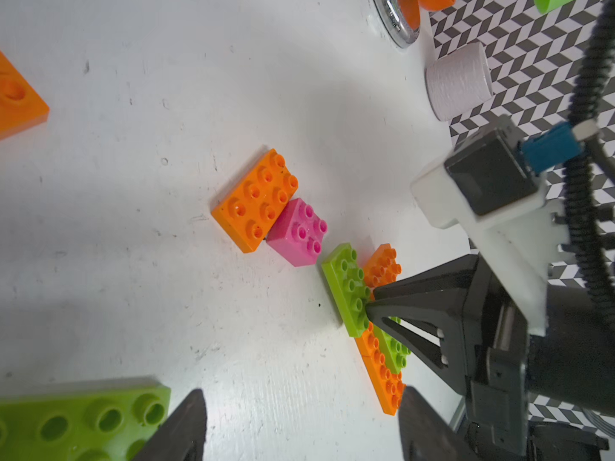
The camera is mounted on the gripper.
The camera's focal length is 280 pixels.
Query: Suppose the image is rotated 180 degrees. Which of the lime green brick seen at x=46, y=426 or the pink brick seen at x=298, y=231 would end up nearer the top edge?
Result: the lime green brick
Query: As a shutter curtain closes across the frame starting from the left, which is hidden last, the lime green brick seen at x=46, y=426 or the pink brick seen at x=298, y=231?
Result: the pink brick
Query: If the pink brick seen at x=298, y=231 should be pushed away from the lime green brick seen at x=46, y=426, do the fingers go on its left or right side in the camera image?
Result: left
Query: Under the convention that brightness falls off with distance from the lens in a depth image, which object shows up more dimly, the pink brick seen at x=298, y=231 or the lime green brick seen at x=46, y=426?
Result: the pink brick
